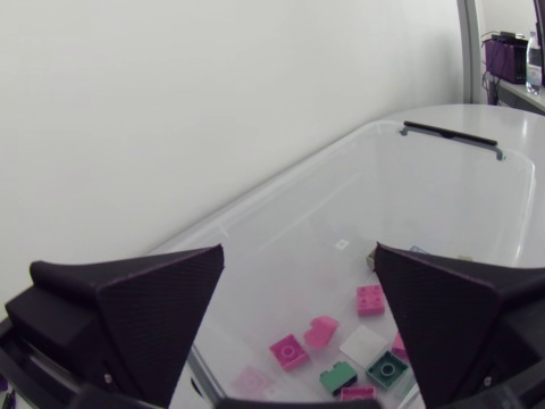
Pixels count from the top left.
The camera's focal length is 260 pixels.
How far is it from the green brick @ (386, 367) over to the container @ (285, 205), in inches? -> Roughly 7.4 in.
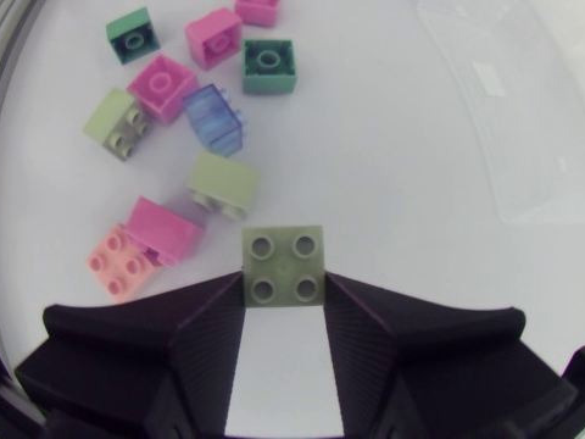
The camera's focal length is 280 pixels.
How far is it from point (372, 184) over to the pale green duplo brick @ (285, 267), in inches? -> Roughly 3.7 in.
